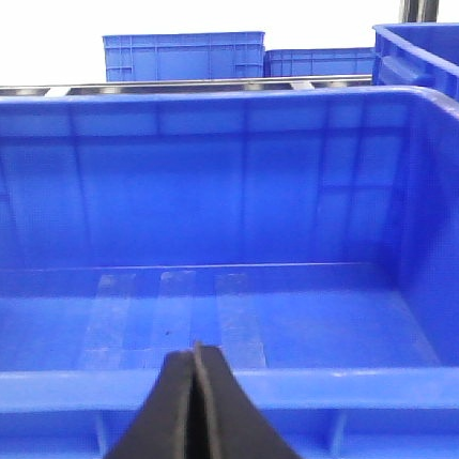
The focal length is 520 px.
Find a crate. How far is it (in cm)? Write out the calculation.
Position in the image: (216, 54)
Endpoints: (106, 58), (264, 54)
Span in pixels = √((264 − 106)² + (58 − 54)²) = 158 px
Real span ≈ 35.9 cm
Distance = focal length × real span ÷ span in pixels = 520 × 35.9 ÷ 158 = 118.2 cm
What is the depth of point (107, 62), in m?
1.210
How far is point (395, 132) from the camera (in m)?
0.410
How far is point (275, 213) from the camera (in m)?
0.445
